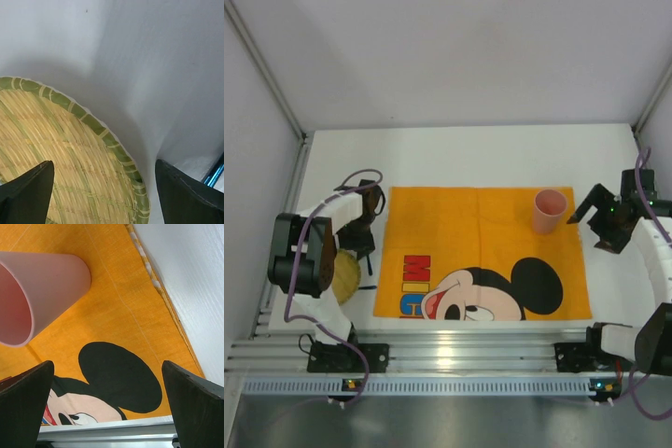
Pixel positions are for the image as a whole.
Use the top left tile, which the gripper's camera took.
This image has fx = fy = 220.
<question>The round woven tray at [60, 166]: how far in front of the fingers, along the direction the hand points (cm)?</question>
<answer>1.6</answer>
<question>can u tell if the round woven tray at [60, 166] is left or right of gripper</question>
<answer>left</answer>
